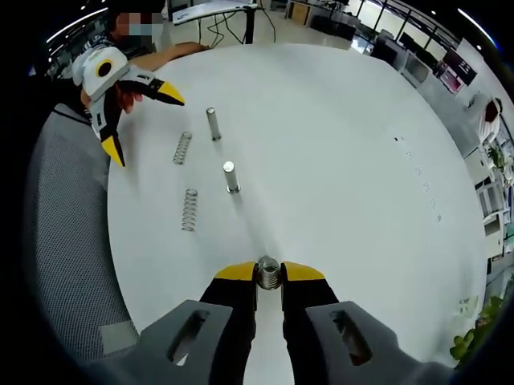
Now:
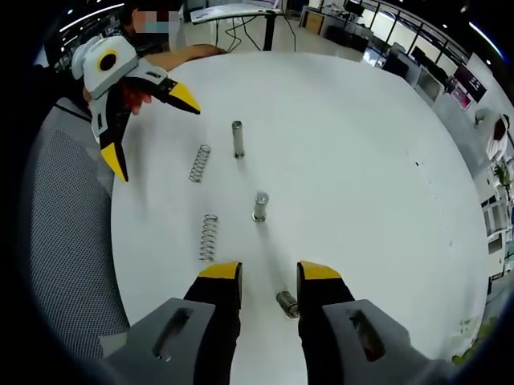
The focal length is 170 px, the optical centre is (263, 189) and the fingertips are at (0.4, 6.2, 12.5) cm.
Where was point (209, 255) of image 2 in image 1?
[189, 226]
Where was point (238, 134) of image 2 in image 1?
[212, 119]
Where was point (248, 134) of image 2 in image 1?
[225, 120]
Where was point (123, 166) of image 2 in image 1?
[120, 154]
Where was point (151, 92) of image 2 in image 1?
[142, 92]
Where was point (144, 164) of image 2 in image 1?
[136, 152]
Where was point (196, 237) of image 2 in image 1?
[179, 212]
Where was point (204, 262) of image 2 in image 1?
[186, 233]
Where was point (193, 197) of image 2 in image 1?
[176, 177]
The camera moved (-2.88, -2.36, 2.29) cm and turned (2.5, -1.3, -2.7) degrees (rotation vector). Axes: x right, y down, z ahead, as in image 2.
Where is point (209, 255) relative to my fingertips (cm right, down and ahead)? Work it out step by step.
In image 1: (189, 226)
Lens distortion: too large to triangulate
Depth by eye ≈ 17.2 cm
Right of the camera ≈ -6.0 cm
Down from the camera ≈ 7.4 cm
Offset = (right, down, depth) - fingertips = (-6.0, 7.4, 17.2) - (0.4, 6.2, 12.5) = (-6.4, 1.2, 4.7) cm
Between the fingers? no
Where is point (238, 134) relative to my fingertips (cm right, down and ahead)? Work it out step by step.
In image 1: (212, 119)
Lens distortion: too large to triangulate
Depth by eye ≈ 18.3 cm
Right of the camera ≈ -2.8 cm
Down from the camera ≈ -6.2 cm
Offset = (right, down, depth) - fingertips = (-2.8, -6.2, 18.3) - (0.4, 6.2, 12.5) = (-3.2, -12.4, 5.8) cm
Between the fingers? no
